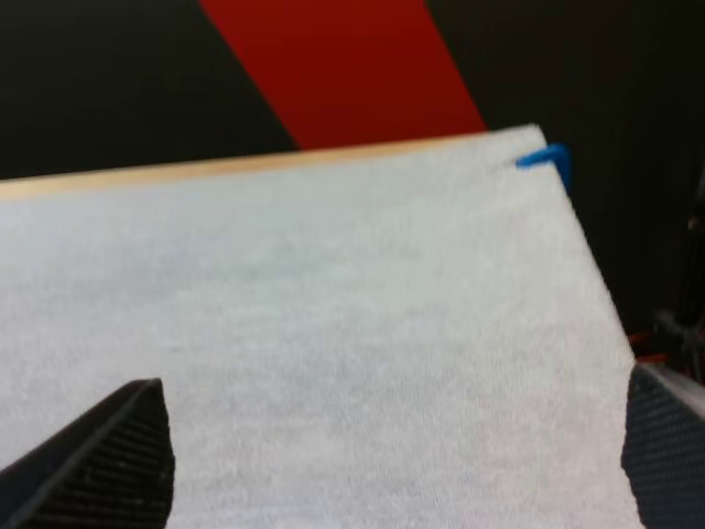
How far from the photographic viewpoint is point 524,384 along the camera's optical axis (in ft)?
1.58

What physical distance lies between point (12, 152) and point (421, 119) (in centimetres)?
60.8

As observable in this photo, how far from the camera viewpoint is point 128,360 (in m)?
0.58

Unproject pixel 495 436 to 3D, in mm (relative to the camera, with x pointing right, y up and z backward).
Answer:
(90, -109, -452)

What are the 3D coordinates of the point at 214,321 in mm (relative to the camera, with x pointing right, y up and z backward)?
(-130, -41, -599)

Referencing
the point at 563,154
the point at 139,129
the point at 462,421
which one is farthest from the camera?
the point at 139,129

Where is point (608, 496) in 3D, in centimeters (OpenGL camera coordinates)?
(14.8, -13.3, -40.5)

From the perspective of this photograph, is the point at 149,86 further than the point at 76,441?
Yes

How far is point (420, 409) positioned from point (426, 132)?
1.930ft

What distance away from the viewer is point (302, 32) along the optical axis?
2.946 feet

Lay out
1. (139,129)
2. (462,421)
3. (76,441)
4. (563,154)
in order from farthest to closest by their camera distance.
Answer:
(139,129), (563,154), (462,421), (76,441)

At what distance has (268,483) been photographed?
45.6cm

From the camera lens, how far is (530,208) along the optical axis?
2.141 ft

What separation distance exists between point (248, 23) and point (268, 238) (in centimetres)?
36.9

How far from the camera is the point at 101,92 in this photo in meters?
0.95

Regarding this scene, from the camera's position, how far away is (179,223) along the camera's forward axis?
2.374ft

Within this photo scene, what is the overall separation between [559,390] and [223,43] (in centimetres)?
66.9

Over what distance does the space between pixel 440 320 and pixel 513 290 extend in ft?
0.23

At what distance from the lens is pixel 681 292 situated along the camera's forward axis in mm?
1087

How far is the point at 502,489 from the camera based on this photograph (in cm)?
42.1

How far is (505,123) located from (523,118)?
0.03 meters

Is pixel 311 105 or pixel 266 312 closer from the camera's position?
pixel 266 312

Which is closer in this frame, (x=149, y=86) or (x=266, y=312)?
(x=266, y=312)
